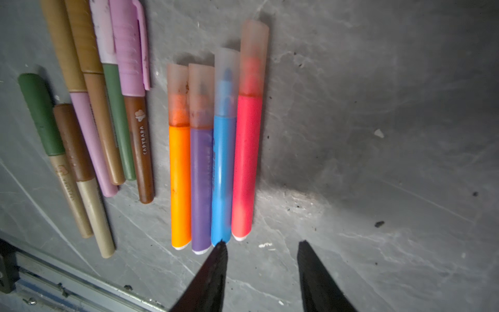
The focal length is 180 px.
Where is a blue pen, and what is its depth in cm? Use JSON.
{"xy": [226, 55], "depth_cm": 10.2}
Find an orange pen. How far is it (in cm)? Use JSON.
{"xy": [177, 72], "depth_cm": 10.8}
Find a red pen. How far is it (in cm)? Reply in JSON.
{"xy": [255, 29], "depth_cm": 9.7}
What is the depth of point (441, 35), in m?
0.089
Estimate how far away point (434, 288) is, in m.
0.128
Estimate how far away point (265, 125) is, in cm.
11.7
